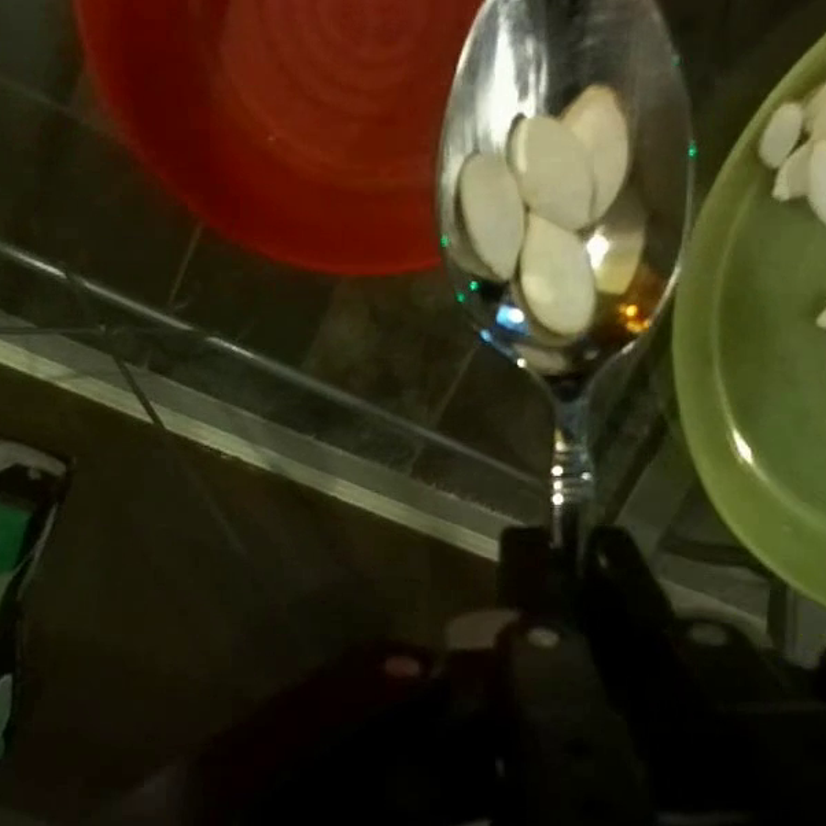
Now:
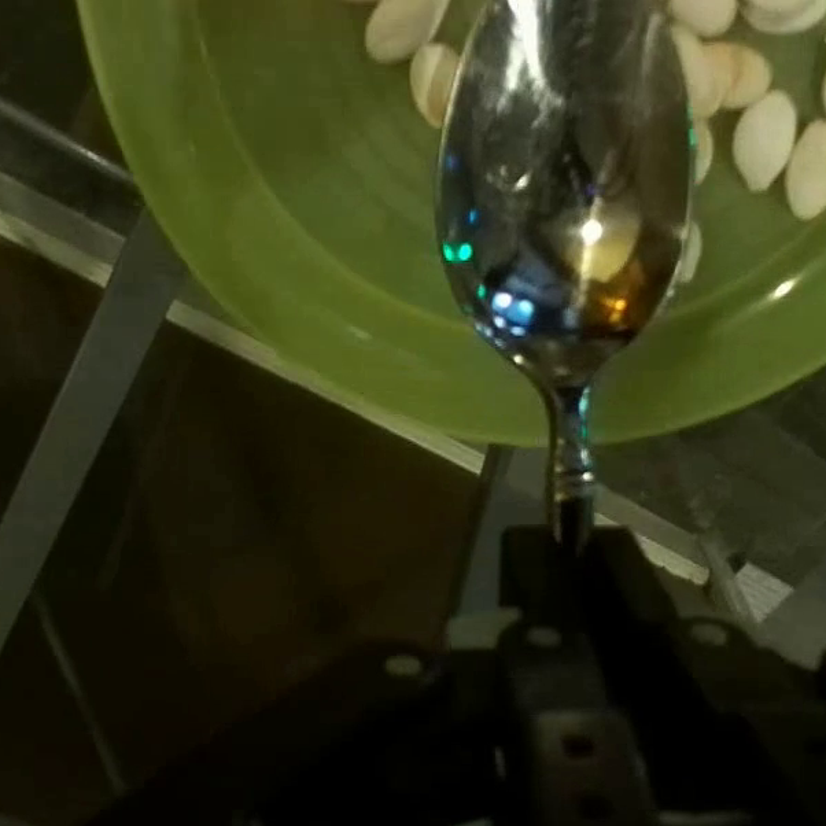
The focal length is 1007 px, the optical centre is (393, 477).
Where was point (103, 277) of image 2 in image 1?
hidden
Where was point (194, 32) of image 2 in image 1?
[723, 367]
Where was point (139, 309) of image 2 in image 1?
hidden
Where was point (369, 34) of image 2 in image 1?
out of view
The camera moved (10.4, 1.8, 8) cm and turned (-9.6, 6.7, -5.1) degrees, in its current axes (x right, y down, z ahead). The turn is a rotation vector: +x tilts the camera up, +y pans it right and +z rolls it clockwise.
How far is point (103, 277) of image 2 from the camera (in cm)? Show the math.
Match in image 1: hidden, so can't triangulate
Estimated depth: about 25.0 cm
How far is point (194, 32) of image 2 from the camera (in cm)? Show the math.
Match in image 1: (723, 367)
Lens distortion: small
Corrected for the turn = (723, 367) rotated by (9.6, -6.7, 5.1) degrees = (620, 223)
Shift in x = 620 - 194 = 426 px
Pixels from centre = 620 - 393 = 227 px
Depth = (focal length * move right - pixels from centre * move ahead) / shift = (1007 * 10.4 - 227 * 8) / 426 = (10472.8 - 1816) / 426 = 8656.8 / 426 = 20.3 cm
